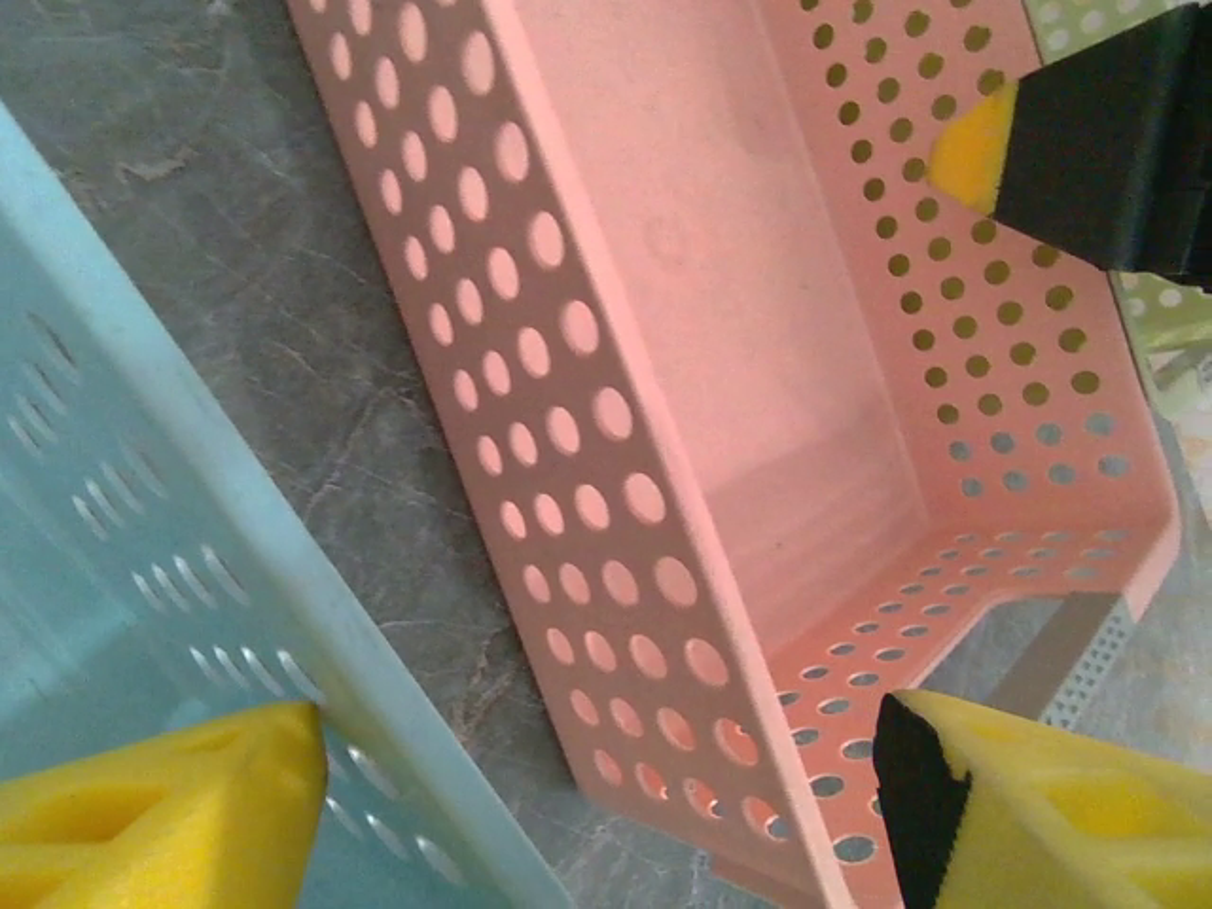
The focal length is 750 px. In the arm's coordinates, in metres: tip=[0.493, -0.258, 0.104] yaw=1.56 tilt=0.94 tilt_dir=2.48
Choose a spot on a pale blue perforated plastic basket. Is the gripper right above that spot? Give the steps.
Pale blue perforated plastic basket: at (171, 597)
Going straight down, the gripper lands at: (360, 697)
Gap right in the image: about -0.043 m
Gap up in the image: about 0.018 m
Image right, in the arm's axes = (cos(yaw), sin(yaw)) = (cos(1.56), sin(1.56)) = (0.011, 1.000)
Image up, in the arm's axes = (-sin(yaw), cos(yaw)) = (-1.000, 0.011)
Move = gap right * image right + gap up * image up = -0.043 * (0.011, 1.000) + 0.018 * (-1.000, 0.011) = (-0.018, -0.043) m
New position = tip + move = (0.493, -0.258) + (-0.018, -0.043) = (0.475, -0.301) m
Length of the move = sqrt((-0.018)^2 + (-0.043)^2) = 0.047 m
Lined up (within 0.02 m)? 0.047 >= 0.02, so no
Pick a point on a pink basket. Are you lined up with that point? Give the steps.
Pink basket: at (781, 417)
Going straight down, the gripper lands at: (360, 697)
Gap right in the image: about 0.138 m
Gap up in the image: about 0.084 m
Image right, in the arm's axes = (cos(yaw), sin(yaw)) = (cos(1.56), sin(1.56)) = (0.011, 1.000)
Image up, in the arm's axes = (-sin(yaw), cos(yaw)) = (-1.000, 0.011)
Move = gap right * image right + gap up * image up = 0.138 * (0.011, 1.000) + 0.084 * (-1.000, 0.011) = (-0.082, 0.139) m
New position = tip + move = (0.493, -0.258) + (-0.082, 0.139) = (0.411, -0.119) m
Length of the move = sqrt((-0.082)^2 + 0.139^2) = 0.161 m
Lined up (within 0.02 m)? 0.161 >= 0.02, so no
